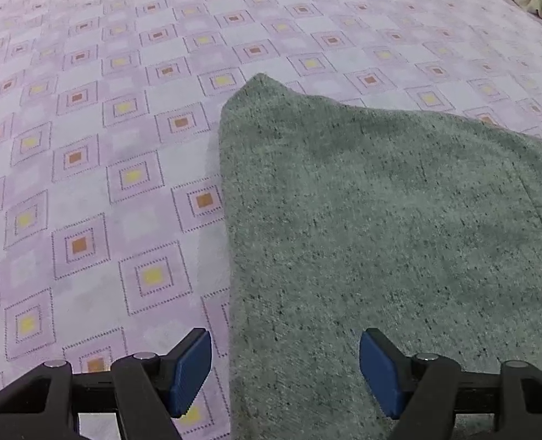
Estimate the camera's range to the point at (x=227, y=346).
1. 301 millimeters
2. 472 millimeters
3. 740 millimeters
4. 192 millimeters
4.

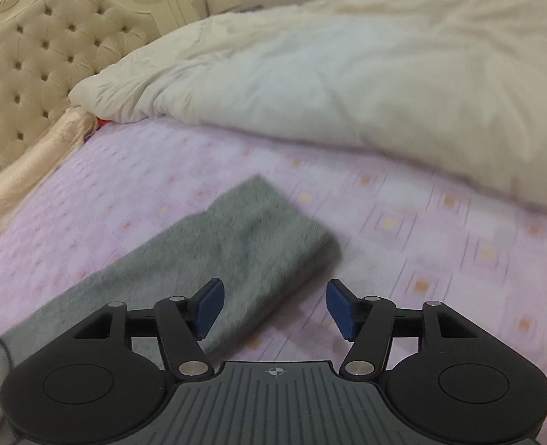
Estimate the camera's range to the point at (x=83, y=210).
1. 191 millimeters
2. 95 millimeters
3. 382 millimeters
3.

